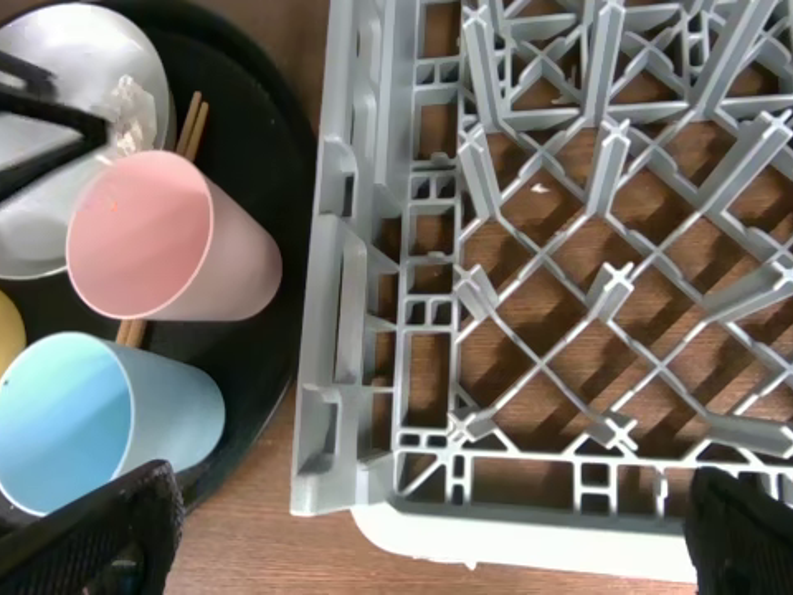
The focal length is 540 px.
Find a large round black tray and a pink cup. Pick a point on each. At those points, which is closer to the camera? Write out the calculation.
Large round black tray: at (260, 146), depth ≈ 33.8 cm
Pink cup: at (172, 253), depth ≈ 27.8 cm
Compare the depths: 27.8 < 33.8
Closer to the camera: pink cup
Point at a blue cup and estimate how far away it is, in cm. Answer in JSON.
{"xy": [101, 407], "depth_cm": 28.1}
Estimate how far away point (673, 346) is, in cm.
26.8
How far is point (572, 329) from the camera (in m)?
0.265
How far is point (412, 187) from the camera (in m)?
0.295
